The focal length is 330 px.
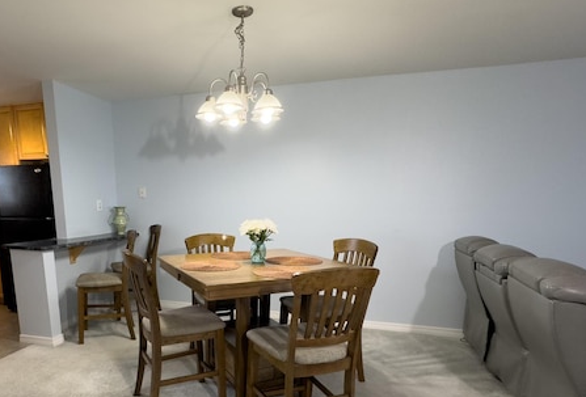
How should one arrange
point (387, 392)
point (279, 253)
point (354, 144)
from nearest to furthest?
1. point (387, 392)
2. point (279, 253)
3. point (354, 144)

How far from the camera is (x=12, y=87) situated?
284 centimetres

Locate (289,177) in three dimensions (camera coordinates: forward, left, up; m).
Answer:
(3.30, 0.07, 0.20)

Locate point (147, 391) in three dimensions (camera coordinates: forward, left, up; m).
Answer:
(1.96, 0.94, -1.24)

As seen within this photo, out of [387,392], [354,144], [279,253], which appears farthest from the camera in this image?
[354,144]

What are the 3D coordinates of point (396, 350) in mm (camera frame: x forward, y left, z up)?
(2775, -812, -1241)

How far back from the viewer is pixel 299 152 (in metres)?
3.27

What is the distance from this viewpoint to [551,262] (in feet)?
5.51

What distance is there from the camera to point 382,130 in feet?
10.4

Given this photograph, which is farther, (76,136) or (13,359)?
(76,136)

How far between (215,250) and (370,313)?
161 cm

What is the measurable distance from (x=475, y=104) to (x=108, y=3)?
2.85 m

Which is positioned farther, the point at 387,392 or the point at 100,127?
the point at 100,127

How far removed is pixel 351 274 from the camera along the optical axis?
1482 mm

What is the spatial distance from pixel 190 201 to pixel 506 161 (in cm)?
290

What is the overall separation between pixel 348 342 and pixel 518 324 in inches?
36.4

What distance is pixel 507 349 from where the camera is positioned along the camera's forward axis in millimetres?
2210

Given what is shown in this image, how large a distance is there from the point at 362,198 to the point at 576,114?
5.63ft

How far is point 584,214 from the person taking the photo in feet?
9.88

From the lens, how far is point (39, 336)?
8.17 feet

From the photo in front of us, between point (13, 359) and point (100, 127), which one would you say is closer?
point (13, 359)

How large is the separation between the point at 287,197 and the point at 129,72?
5.88ft

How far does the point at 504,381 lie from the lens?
2.25 meters
